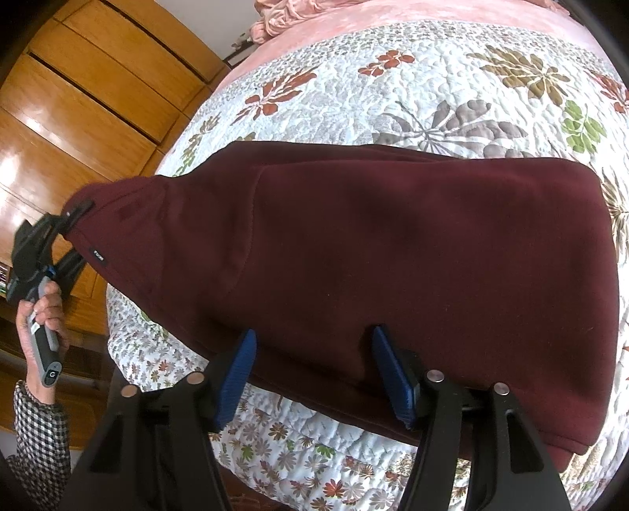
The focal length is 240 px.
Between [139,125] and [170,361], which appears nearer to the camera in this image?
[170,361]

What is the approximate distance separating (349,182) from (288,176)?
0.05m

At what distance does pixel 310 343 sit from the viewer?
0.13m

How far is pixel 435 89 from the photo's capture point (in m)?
0.17

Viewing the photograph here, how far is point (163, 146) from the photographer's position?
138.7 cm

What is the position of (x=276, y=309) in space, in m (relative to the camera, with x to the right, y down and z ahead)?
(-0.024, 0.025, 0.146)

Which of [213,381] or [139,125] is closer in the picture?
[213,381]

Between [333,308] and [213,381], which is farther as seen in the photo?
[333,308]

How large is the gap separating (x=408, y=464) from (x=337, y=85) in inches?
15.11

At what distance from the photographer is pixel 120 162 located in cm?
114.9

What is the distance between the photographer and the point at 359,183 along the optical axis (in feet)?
0.47

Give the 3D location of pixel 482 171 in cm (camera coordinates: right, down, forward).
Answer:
(10.0, -5.8, 11.1)

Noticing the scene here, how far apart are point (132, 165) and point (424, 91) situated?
1830 mm

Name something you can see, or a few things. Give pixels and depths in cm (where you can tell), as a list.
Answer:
- pants (393, 256): 12.4 cm
- tiny tag (97, 256)
- grey handle (43, 342)

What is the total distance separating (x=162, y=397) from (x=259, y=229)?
0.432ft

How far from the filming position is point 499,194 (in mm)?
102

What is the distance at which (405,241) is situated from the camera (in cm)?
12.2

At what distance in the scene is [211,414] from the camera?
2.40 inches
